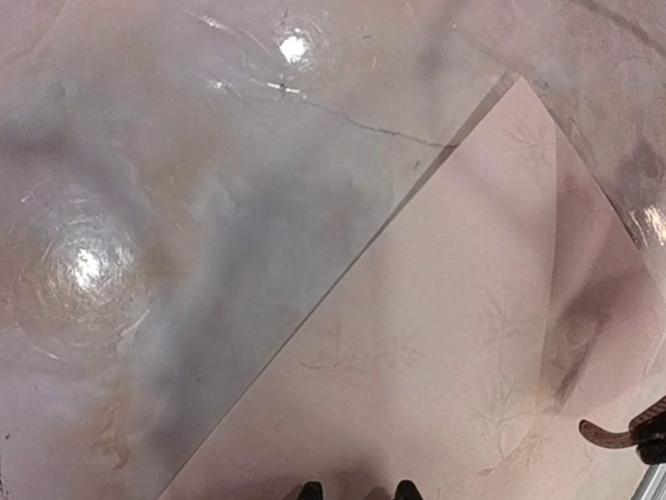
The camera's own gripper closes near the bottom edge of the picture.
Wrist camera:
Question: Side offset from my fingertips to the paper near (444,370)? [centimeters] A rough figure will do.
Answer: Right by 2 centimeters

